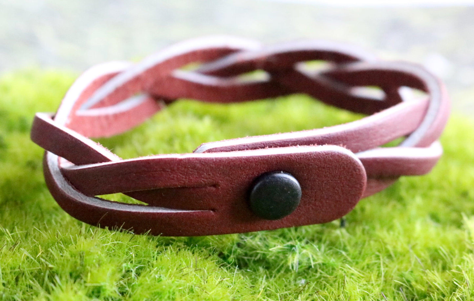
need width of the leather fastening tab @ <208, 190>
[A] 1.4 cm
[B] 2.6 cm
[A]
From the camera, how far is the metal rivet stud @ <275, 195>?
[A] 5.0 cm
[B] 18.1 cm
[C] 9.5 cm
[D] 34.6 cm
[C]
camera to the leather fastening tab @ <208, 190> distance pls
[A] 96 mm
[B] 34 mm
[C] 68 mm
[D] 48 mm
[A]
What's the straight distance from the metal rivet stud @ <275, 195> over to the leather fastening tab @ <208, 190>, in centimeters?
1.1 cm
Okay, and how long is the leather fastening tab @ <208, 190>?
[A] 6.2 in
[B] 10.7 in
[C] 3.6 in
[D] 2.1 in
[D]
